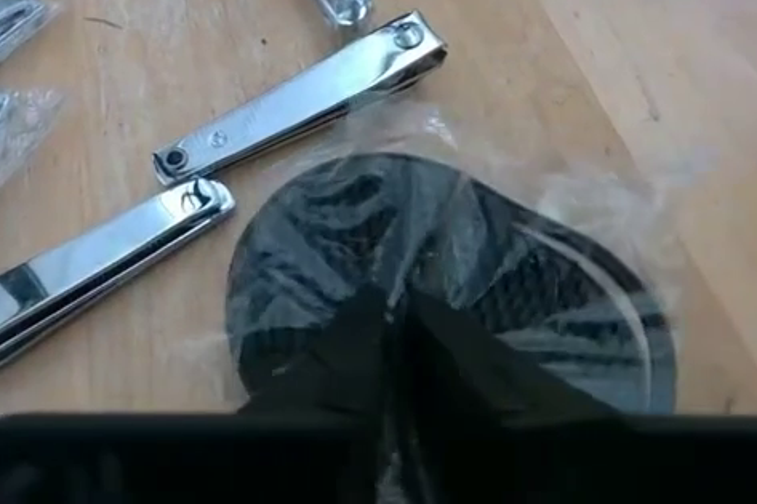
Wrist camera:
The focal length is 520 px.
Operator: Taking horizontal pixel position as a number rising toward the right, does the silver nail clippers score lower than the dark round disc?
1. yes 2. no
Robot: 1.
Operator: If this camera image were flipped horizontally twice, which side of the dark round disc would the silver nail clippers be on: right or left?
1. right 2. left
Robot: 2.
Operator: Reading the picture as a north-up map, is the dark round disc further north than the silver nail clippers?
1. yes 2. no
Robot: 2.
